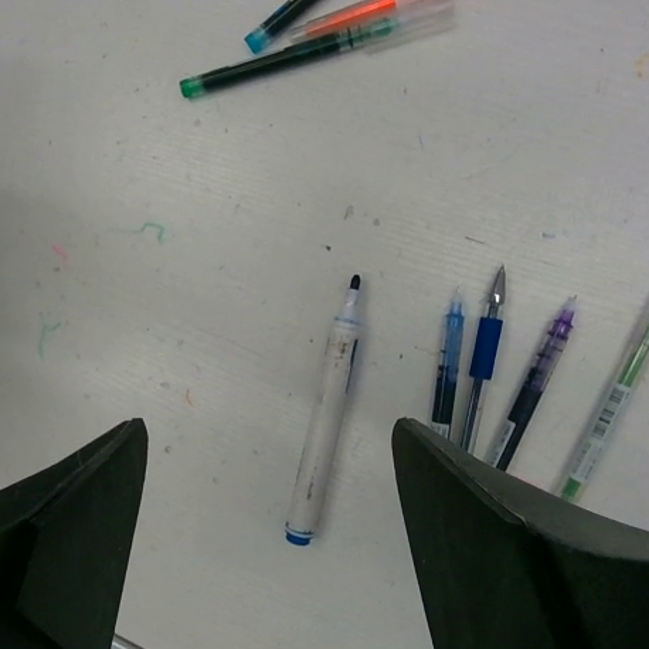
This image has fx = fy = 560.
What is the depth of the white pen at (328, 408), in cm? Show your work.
Actual size ≈ 14.2 cm
Opposite edges: (297, 545), (359, 277)
Apparent size = sqrt((359 - 297)^2 + (545 - 277)^2) = 275 px
Depth = focal length * actual size / apparent size = 560 * 14.2 / 275 = 28.9 cm
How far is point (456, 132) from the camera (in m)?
0.269
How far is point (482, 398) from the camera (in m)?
0.268
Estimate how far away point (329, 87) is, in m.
0.283
